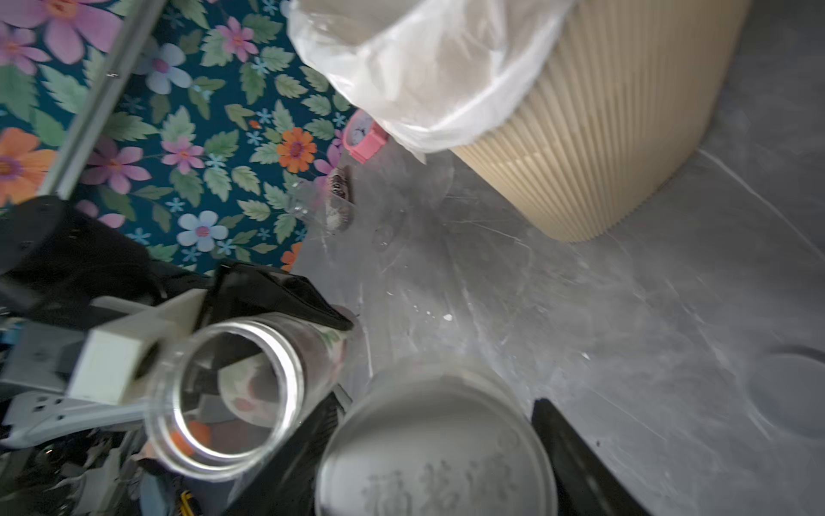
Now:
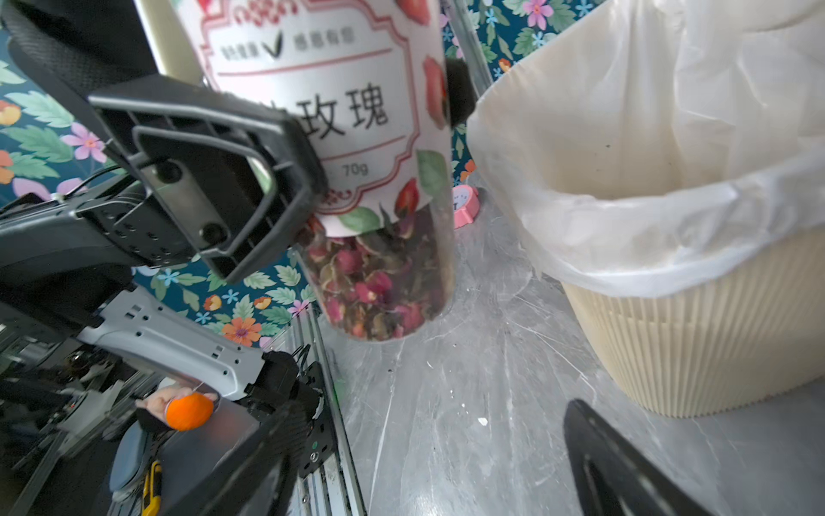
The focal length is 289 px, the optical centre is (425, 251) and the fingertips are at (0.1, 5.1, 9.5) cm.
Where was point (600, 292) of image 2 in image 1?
[457, 144]
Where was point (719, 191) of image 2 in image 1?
out of view
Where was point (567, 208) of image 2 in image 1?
[367, 56]
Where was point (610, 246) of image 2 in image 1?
[426, 82]
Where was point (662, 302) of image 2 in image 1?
[519, 129]
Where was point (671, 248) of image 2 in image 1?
[484, 58]
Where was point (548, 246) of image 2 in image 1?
[382, 114]
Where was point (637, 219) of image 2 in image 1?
[426, 33]
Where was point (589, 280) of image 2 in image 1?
[441, 135]
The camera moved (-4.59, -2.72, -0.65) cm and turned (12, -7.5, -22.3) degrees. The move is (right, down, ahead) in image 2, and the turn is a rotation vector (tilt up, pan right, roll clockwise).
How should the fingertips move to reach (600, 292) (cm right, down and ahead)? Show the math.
Match in image 1: (457, 144)
Lens distortion: small
With the camera's turn undone = (457, 144) rotated by (-12, 7.5, 22.3) degrees = (519, 232)
Parallax in x = 519 - 600 = -81 px
Pixels from centre = 519 - 425 = 94 px
Depth = (focal length * move right - pixels from centre * move ahead) / parallax = (289 * (-4.59) - 94 * (-0.65)) / (-81) = (-1326.51 - (-61.1)) / (-81) = -1265.41 / (-81) = 15.6 cm
Right of the camera = (x - centre x) * depth / focal length = (600 - 425) * 15.6 / 289 = 9.4 cm
Down from the camera = (y - centre y) * depth / focal length = (292 - 251) * 15.6 / 289 = 2.2 cm
From the fingertips = (right, down, depth) - fingertips = (9.4, 2.2, 15.6) - (0.1, 5.1, 9.5) = (9.3, -2.9, 6.1) cm
Between the fingers? no
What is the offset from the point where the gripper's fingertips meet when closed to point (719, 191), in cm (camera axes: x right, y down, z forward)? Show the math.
Match in image 1: out of view, so can't triangulate
Depth by eye ≈ 9.8 cm
Right of the camera = (x - centre x) * depth / focal length = (719 - 425) * 9.8 / 289 = 10.0 cm
Down from the camera = (y - centre y) * depth / focal length = (191 - 251) * 9.8 / 289 = -2.0 cm
From the fingertips = (right, down, depth) - fingertips = (10.0, -2.0, 9.8) - (0.1, 5.1, 9.5) = (9.9, -7.1, 0.3) cm
Between the fingers? no
